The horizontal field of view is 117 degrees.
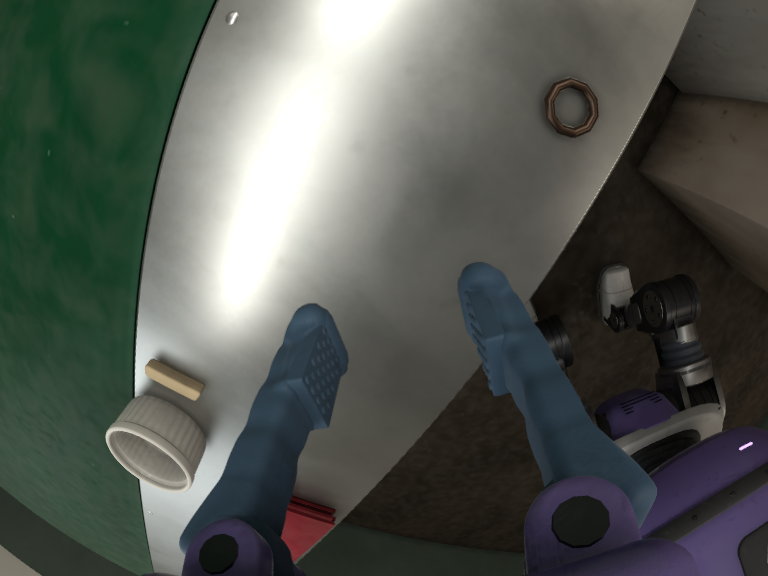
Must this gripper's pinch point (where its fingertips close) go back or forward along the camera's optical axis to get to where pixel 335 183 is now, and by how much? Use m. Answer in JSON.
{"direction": "forward", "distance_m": 0.060}

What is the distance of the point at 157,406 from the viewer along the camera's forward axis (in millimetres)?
271

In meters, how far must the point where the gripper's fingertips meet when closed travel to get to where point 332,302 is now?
0.101

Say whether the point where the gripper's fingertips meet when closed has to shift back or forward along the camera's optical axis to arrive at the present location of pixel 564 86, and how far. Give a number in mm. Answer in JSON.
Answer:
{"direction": "forward", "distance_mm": 24}

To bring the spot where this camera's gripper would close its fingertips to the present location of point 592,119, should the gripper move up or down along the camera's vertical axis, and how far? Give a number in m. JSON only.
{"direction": "up", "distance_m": 0.102}

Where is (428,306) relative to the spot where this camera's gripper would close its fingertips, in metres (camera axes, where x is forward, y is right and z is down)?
(0.093, 0.021, 0.000)

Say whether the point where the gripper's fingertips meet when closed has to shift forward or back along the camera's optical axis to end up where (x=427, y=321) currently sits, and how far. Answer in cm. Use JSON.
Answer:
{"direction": "forward", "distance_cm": 9.8}

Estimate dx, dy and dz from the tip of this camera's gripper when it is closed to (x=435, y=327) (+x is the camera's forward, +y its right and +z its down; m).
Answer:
(0.100, 0.027, 0.013)

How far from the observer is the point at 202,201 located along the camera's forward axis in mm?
201

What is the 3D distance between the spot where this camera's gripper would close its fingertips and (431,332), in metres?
0.106

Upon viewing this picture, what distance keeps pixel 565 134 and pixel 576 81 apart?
0.099ft

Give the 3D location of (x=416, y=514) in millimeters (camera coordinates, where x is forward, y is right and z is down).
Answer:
(1670, 165, 1152)

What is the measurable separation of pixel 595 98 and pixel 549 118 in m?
0.031

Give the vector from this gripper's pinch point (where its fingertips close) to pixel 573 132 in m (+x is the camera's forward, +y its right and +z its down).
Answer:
(0.035, 0.095, -0.094)

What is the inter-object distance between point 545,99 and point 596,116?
0.102 feet

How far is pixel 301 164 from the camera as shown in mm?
191

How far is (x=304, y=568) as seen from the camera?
55.92 inches

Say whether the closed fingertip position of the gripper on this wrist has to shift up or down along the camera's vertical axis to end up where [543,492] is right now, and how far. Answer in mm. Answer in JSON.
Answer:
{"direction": "down", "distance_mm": 22}

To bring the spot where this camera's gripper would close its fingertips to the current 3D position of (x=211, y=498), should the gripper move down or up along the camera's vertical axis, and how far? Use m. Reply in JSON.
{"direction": "down", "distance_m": 0.036}

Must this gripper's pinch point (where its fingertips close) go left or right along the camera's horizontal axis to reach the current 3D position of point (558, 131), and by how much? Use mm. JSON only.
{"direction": "right", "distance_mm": 86}
